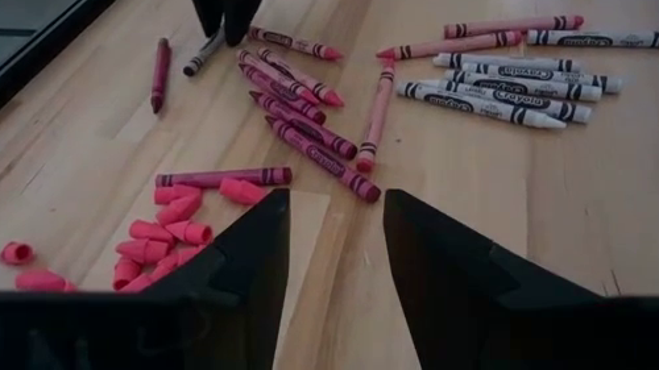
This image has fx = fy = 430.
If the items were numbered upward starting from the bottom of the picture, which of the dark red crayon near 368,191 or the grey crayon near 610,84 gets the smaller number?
The dark red crayon.

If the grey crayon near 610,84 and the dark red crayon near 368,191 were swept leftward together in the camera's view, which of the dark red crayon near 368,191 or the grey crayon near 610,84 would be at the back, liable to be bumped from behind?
The grey crayon.

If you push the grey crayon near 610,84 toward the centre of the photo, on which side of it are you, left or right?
Right.

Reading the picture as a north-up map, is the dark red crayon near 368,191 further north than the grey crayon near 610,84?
No.

